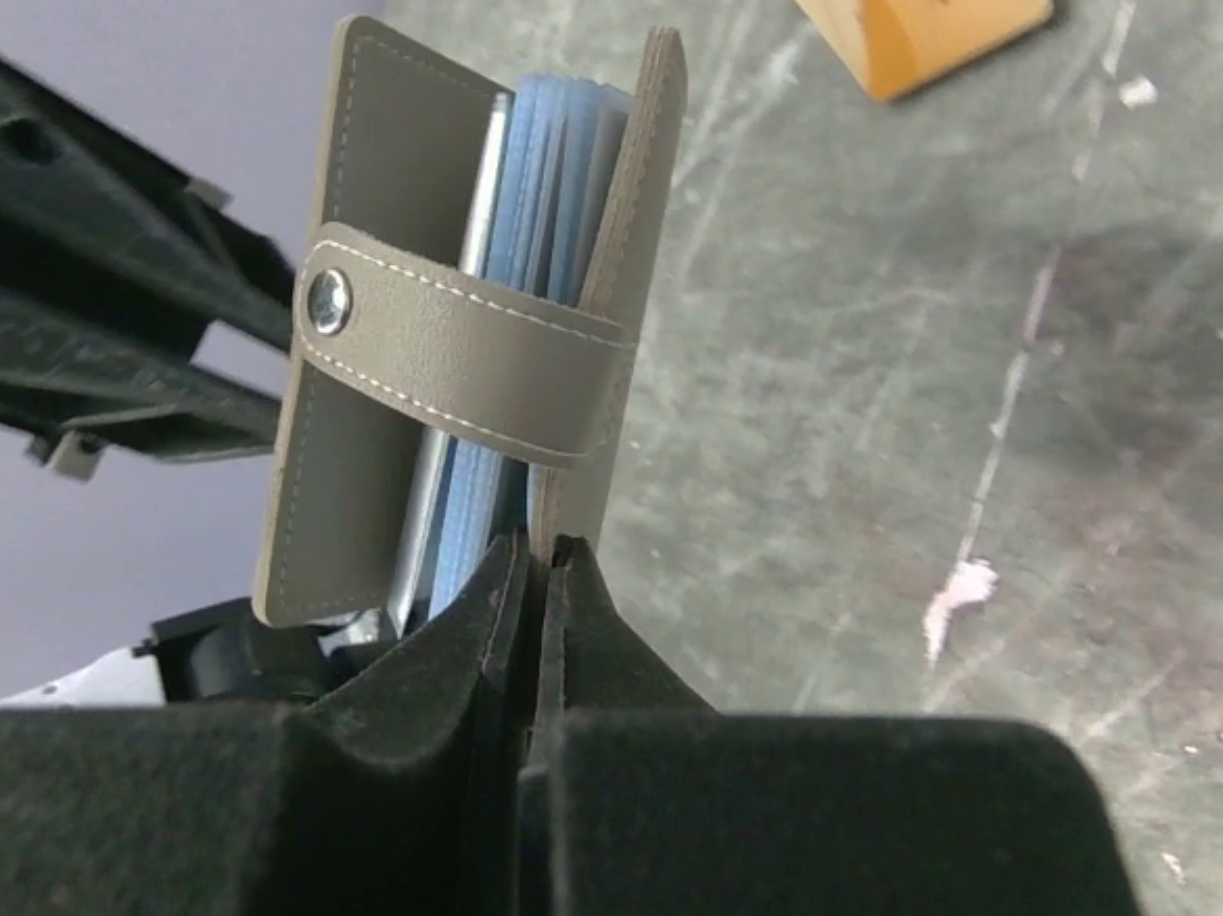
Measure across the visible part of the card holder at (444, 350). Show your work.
Actual size ≈ 4.7 cm
Edges: (293, 297), (633, 354)
Size in the image = √((633 − 293)² + (354 − 297)²) = 345 px
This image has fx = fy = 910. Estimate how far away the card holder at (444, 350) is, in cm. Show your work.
Depth = focal length × actual size / size in the image = 910 × 4.7 / 345 = 12.4 cm
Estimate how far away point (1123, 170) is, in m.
0.212
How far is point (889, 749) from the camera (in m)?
0.032
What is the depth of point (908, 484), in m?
0.261
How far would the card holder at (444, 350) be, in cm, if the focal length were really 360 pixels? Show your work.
Depth = focal length × actual size / size in the image = 360 × 4.7 / 345 = 4.9 cm
